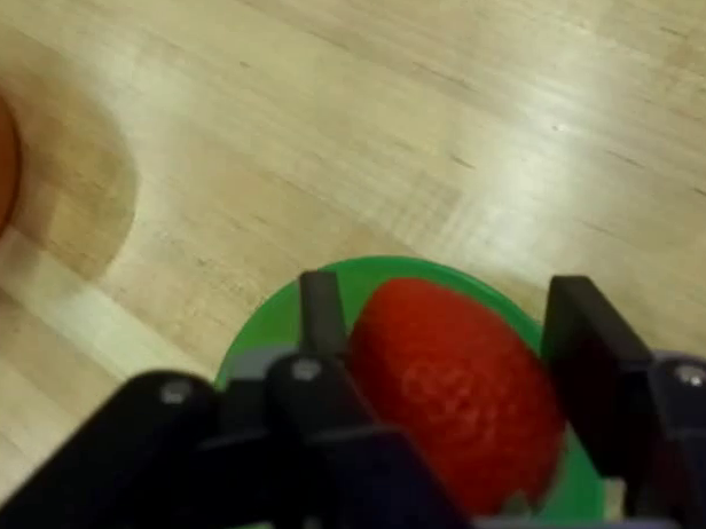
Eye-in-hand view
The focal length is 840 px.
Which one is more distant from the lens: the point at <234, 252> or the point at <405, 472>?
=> the point at <234, 252>
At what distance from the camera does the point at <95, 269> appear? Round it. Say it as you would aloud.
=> thirty-five centimetres
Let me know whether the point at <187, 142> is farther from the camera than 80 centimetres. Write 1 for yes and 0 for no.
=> 0
